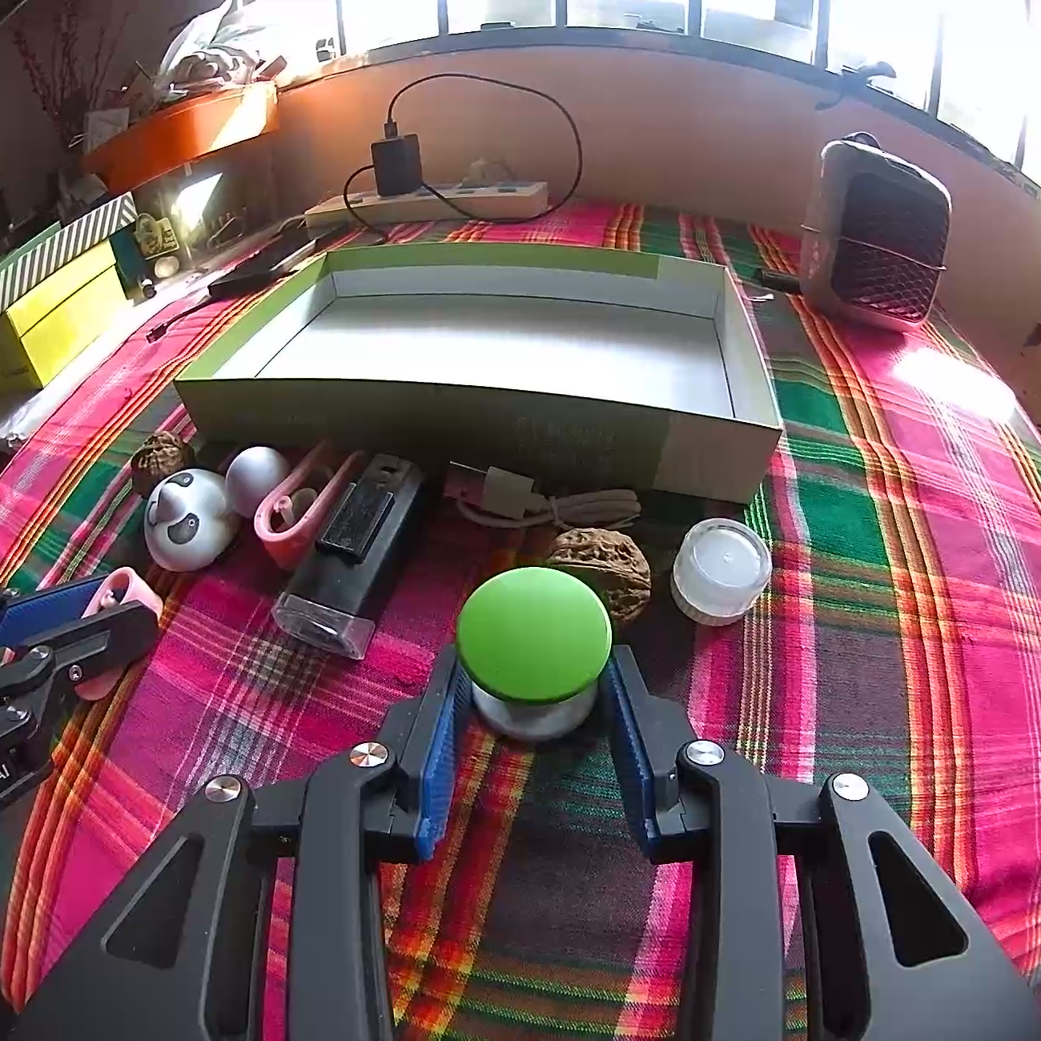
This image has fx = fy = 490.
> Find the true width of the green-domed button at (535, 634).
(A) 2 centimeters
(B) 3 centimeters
B
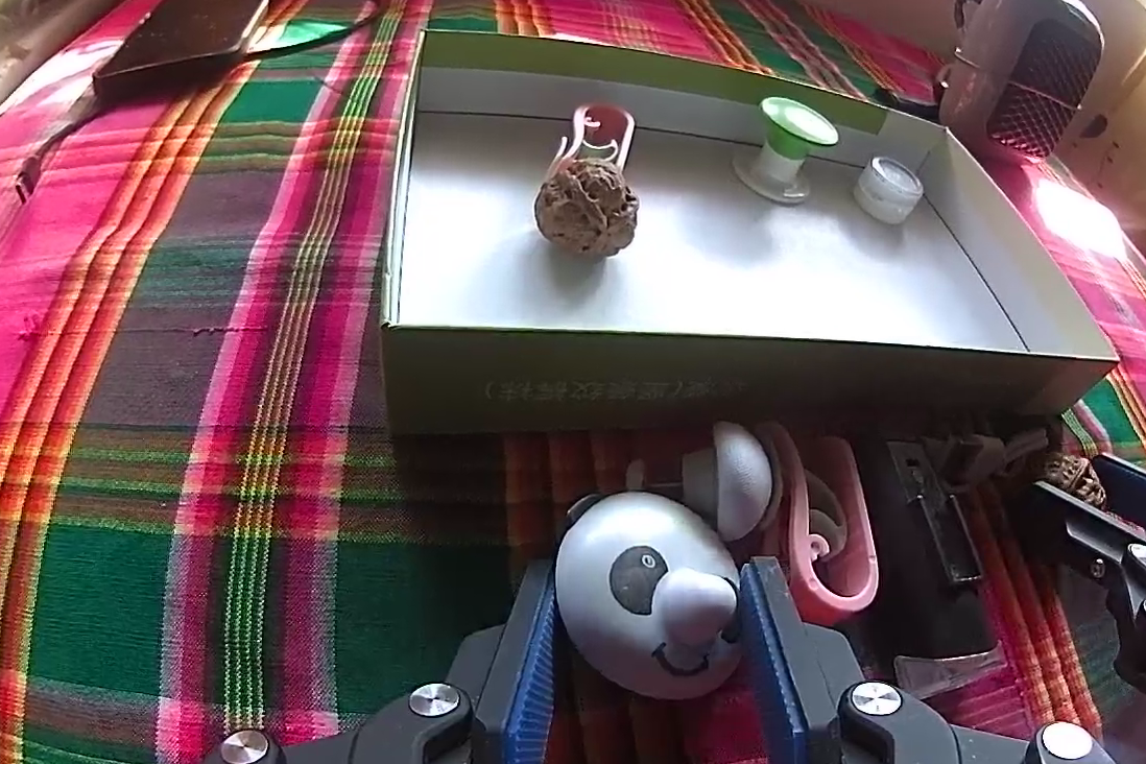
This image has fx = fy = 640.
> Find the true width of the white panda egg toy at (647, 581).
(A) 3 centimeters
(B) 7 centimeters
A
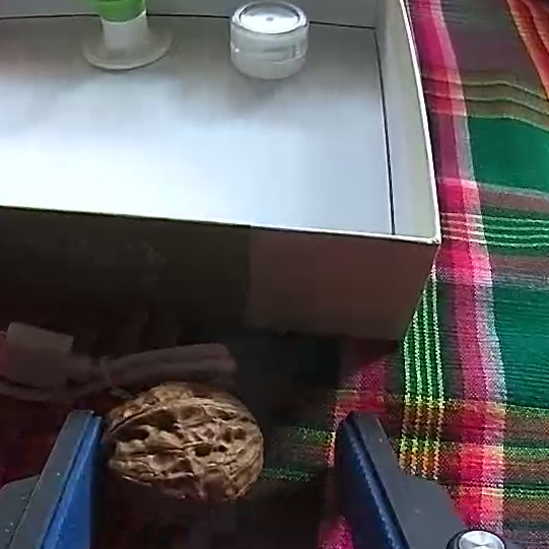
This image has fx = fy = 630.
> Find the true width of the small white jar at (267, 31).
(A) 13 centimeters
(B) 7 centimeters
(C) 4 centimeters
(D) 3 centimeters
D
